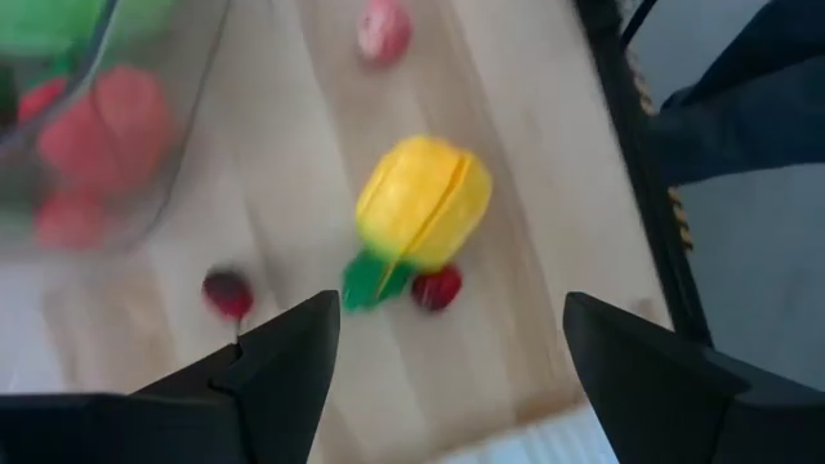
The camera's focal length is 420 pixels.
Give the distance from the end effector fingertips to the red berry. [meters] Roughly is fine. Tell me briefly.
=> My estimate: 0.07 m.
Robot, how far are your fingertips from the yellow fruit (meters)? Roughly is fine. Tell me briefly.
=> 0.06 m away.
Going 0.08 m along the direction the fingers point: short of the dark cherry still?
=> No.
